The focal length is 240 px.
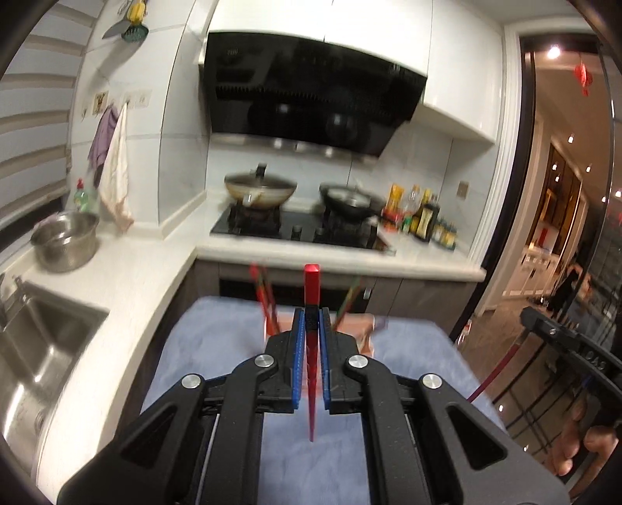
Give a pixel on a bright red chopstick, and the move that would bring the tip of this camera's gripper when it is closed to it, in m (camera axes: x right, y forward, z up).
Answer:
[312, 288], offset (0.001, -0.009, 0.016)

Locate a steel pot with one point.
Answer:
(64, 241)

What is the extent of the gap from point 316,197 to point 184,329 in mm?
1030

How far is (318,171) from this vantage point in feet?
4.15

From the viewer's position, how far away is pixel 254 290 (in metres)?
0.86

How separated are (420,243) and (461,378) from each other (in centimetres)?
88.1

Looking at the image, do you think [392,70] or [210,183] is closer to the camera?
[392,70]

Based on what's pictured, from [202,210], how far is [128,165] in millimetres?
486

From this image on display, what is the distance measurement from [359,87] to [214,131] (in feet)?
2.36

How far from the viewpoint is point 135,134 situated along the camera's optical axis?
54.5cm

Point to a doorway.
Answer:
(564, 233)

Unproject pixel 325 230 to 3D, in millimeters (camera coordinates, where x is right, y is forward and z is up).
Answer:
(64, 1077, 99)

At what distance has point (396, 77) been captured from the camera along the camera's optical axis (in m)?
0.72

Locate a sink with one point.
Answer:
(35, 350)

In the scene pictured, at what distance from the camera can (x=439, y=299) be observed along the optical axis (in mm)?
1019

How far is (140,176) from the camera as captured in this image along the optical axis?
1.998 ft

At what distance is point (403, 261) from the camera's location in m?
0.93

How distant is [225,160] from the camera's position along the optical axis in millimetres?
1164

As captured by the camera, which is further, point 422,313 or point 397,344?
point 422,313

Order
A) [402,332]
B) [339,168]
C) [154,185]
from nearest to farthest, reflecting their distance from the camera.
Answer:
1. [402,332]
2. [154,185]
3. [339,168]

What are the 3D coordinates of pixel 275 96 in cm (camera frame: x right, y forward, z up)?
(-15.4, 86.0, 66.8)
